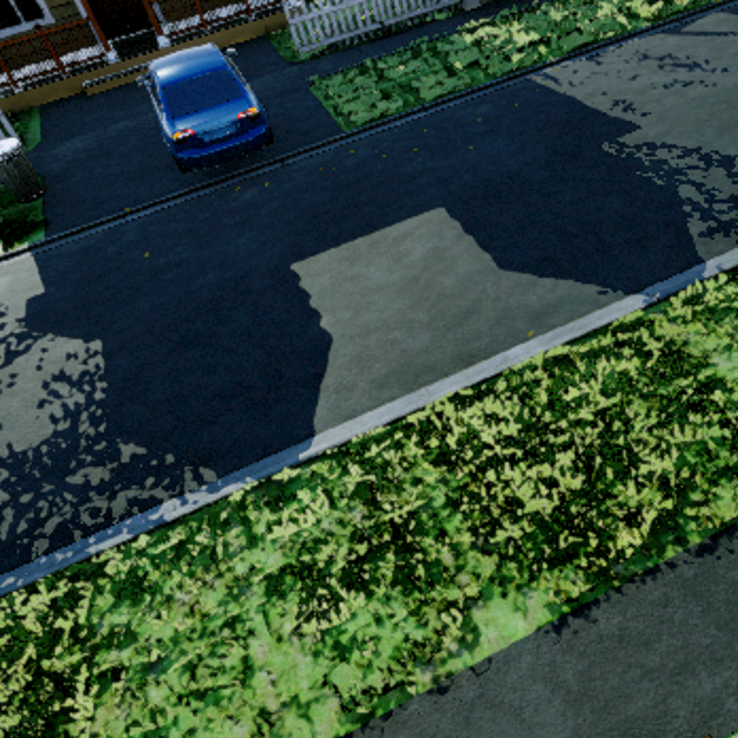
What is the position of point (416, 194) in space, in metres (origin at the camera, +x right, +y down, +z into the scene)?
(0.80, -2.65, 10.48)

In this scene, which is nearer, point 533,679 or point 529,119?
point 533,679

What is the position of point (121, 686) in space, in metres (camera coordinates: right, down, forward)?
(-1.91, 2.53, 5.68)

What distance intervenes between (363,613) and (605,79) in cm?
1055

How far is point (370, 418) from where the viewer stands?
23.8 feet

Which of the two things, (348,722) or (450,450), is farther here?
(450,450)

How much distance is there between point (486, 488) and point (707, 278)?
3.78 meters

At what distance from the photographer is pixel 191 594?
20.3 ft

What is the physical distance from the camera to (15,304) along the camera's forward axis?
10.9m

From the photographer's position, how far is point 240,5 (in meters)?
18.5

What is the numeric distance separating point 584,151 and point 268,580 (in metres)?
7.84

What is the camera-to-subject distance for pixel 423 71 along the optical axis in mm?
13938

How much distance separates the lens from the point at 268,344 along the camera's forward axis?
8.64 m

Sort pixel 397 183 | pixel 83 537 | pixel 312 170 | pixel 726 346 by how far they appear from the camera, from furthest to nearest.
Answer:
pixel 312 170, pixel 397 183, pixel 83 537, pixel 726 346

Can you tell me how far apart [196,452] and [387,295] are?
9.82 ft

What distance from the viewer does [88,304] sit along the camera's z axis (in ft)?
34.2

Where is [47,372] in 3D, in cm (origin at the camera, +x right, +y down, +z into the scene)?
(-397, 7, 939)

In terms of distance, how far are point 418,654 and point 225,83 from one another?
11.5 metres

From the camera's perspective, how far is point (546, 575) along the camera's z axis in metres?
5.24

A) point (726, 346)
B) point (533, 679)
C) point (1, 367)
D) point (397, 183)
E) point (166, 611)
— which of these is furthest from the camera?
point (397, 183)

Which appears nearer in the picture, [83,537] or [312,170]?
[83,537]

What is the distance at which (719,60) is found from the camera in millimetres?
11383

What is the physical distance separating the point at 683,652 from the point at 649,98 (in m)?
9.55
